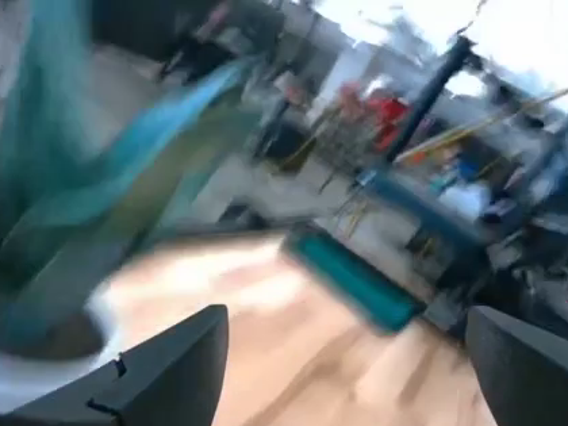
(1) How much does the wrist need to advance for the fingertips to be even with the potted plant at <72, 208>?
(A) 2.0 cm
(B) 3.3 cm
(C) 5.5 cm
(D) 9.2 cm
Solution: (D)
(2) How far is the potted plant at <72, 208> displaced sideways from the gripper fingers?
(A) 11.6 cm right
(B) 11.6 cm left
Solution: (B)
